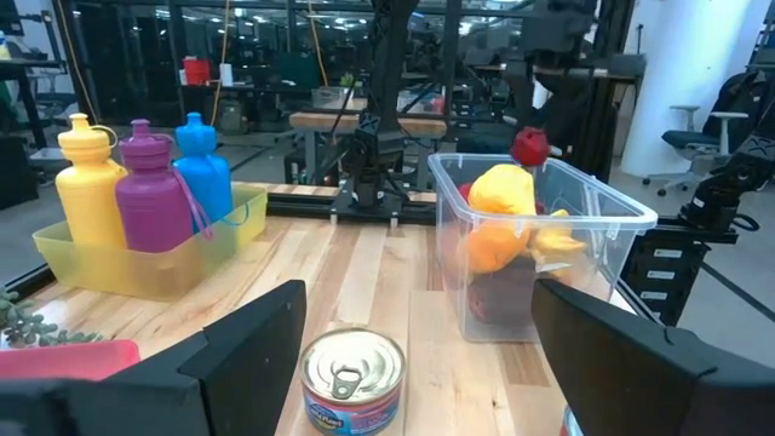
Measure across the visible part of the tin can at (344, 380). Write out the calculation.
Real size ~ 7.8 cm
Edges: (303, 380), (402, 380)
Apparent size = 402 - 303 = 99 px
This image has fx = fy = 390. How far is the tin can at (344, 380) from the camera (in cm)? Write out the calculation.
Depth = focal length * real size / apparent size = 390 * 7.8 / 99 = 30.7 cm
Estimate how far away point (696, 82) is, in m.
3.544
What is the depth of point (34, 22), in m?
3.560
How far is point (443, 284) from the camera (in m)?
0.525
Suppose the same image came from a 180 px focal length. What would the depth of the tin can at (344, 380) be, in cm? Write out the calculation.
Depth = focal length * real size / apparent size = 180 * 7.8 / 99 = 14.2 cm
